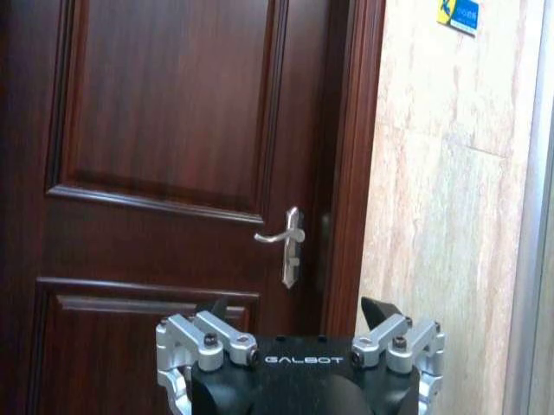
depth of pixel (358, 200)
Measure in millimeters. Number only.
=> 610
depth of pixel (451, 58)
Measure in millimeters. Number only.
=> 697
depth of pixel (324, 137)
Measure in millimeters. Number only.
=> 685
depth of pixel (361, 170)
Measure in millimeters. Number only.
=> 612
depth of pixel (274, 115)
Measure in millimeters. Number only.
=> 678
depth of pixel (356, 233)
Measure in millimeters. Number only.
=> 608
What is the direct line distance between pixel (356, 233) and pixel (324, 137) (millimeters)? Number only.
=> 194
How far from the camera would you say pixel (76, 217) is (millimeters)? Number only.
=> 569
